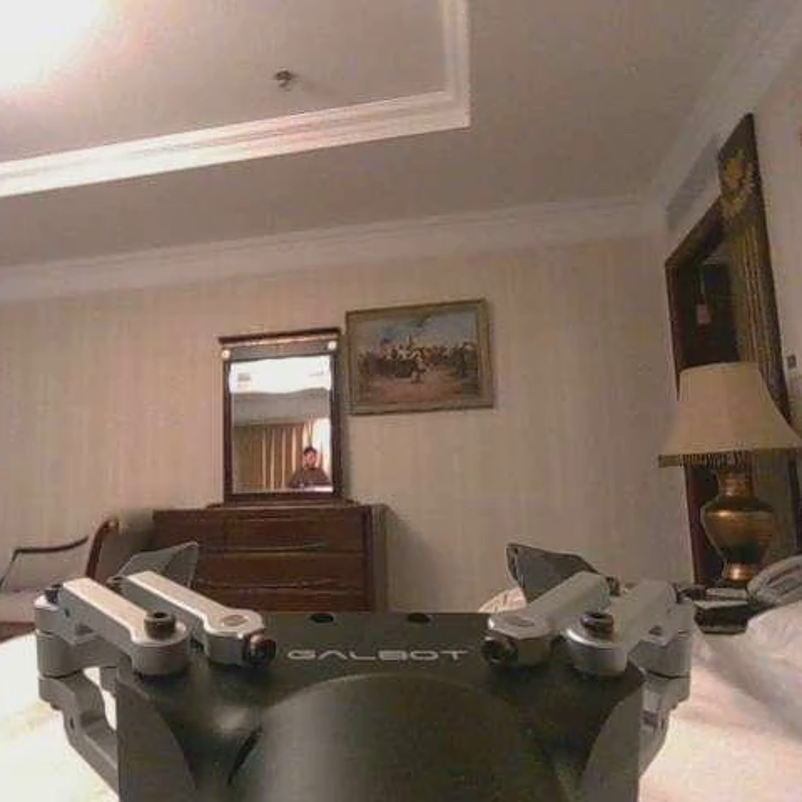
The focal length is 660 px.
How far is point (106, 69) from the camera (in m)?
2.470
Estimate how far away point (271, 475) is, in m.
3.642
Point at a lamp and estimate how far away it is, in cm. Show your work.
Pixel: (729, 418)
Edges: (688, 368), (772, 535)
Apparent size = sqrt((772 - 688)^2 + (535 - 368)^2) = 187 px
Actual size ≈ 56.7 cm
Distance = focal length * actual size / apparent size = 660 * 56.7 / 187 = 200.1 cm
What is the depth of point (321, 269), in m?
3.757
